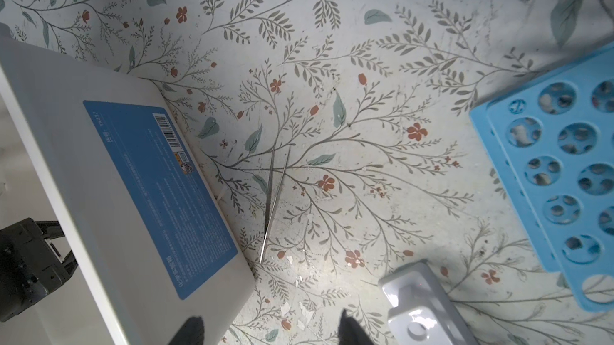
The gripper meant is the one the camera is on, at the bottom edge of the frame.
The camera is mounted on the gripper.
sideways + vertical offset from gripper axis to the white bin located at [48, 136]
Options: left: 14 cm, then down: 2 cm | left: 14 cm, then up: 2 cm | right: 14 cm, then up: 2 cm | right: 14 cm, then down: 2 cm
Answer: left: 14 cm, then up: 2 cm
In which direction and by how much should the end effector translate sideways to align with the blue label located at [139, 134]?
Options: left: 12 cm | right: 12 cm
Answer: left: 12 cm
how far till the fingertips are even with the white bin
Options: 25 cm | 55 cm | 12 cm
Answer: 12 cm
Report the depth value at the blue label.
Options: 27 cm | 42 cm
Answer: 27 cm
